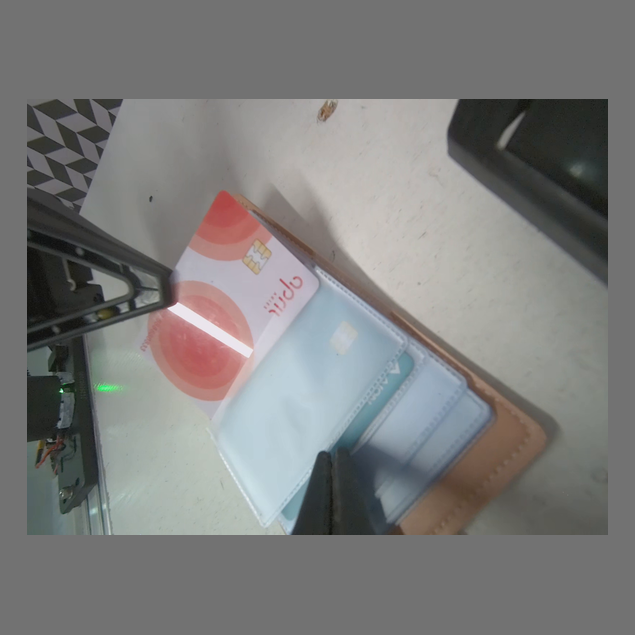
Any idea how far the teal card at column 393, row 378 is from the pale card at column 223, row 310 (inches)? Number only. 3.0
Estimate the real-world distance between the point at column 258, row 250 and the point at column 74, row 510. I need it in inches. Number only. 12.6
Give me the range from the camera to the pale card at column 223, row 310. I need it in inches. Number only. 4.2
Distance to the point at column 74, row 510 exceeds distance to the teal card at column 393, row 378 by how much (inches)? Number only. 5.7
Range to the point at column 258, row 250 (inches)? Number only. 4.0
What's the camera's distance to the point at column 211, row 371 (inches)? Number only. 4.4
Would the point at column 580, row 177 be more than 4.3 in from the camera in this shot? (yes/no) No.
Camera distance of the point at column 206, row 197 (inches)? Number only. 7.0
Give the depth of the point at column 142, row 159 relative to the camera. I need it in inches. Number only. 9.9
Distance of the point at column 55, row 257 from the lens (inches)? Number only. 4.6
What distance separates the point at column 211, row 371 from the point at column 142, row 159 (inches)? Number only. 10.2
